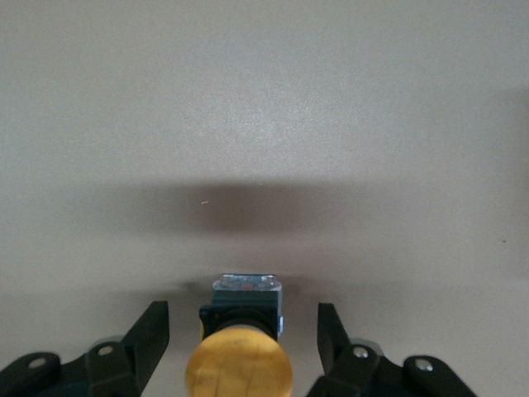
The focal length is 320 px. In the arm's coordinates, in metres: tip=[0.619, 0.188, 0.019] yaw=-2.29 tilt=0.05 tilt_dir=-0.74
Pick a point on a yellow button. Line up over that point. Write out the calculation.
Yellow button: pixel (235, 363)
Spot straight below the gripper: (245, 316)
Gap right in the picture ≈ 0.000 m
Gap up in the picture ≈ 0.005 m, ignoring height (the point only appears below the landing spot because of the viewpoint)
Picture right, in the arm's axes = (cos(yaw), sin(yaw)) = (cos(-2.29), sin(-2.29)) = (-0.659, -0.752)
Picture up, in the arm's axes = (-sin(yaw), cos(yaw)) = (0.752, -0.659)
Move = gap right * picture right + gap up * picture up = 0.000 * (-0.659, -0.752) + 0.005 * (0.752, -0.659) = (0.004, -0.003) m
Goal = tip + move = (0.619, 0.188) + (0.004, -0.003) = (0.623, 0.185) m
Distance to move = sqrt(0.004^2 + (-0.003)^2) = 0.005 m
Lined up already (within 0.02 m)? 0.005 < 0.02, so yes
